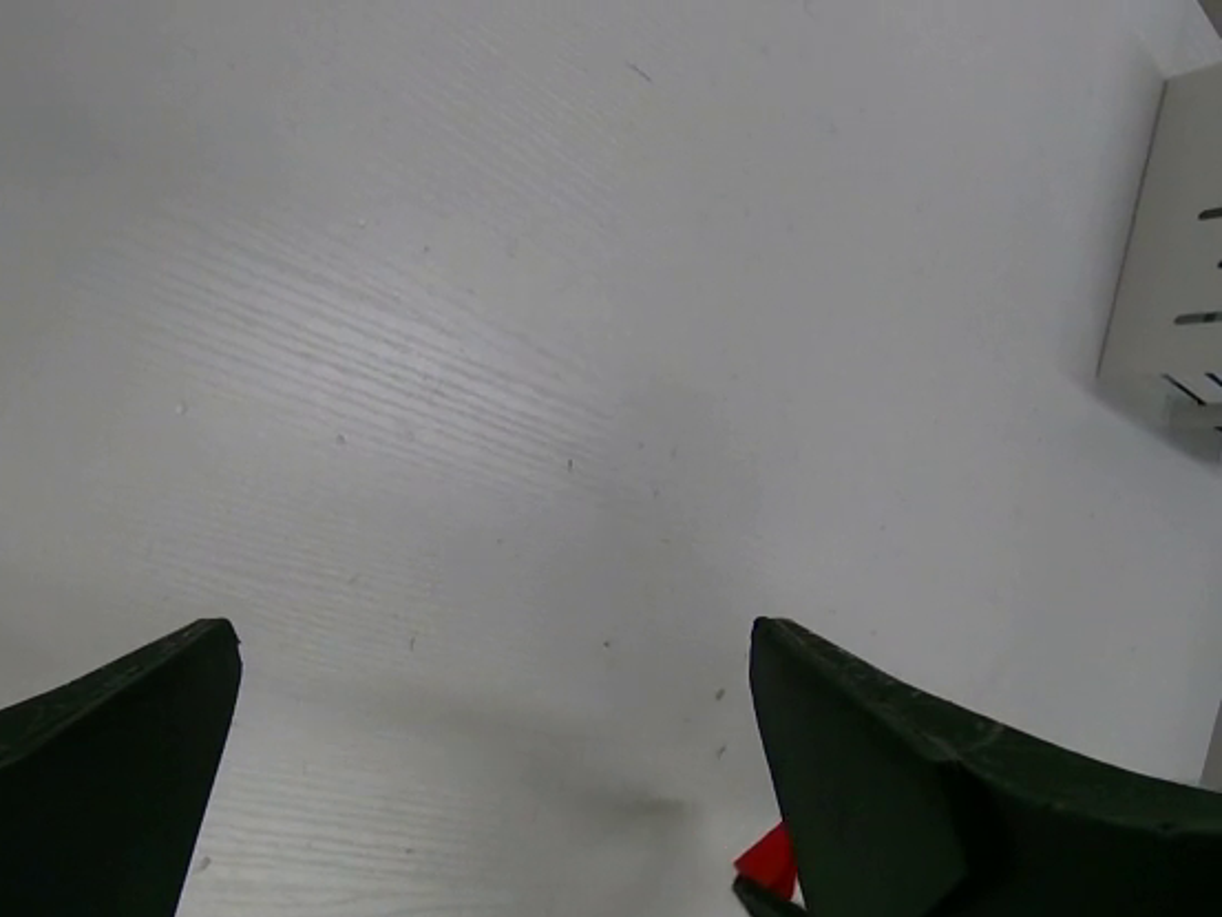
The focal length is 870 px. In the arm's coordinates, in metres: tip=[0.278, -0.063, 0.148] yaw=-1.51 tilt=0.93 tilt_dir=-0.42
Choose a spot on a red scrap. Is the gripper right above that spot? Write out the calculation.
Red scrap: pixel (765, 856)
Going straight down, the gripper lands at: (265, 559)
Gap right in the picture ≈ 0.173 m
Gap up in the picture ≈ -0.123 m
Picture right, in the arm's axes = (cos(yaw), sin(yaw)) = (cos(-1.51), sin(-1.51)) = (0.061, -0.998)
Picture up, in the arm's axes = (-sin(yaw), cos(yaw)) = (0.998, 0.061)
Move = gap right × picture right + gap up × picture up = 0.173 × (0.061, -0.998) + (-0.123) × (0.998, 0.061) = (-0.112, -0.180) m
Target = tip + move = (0.278, -0.063) + (-0.112, -0.180) = (0.166, -0.243) m
Distance to move = √((-0.112)² + (-0.180)²) = 0.212 m
Lined up (within 0.02 m)? 0.212 ≥ 0.02, so no
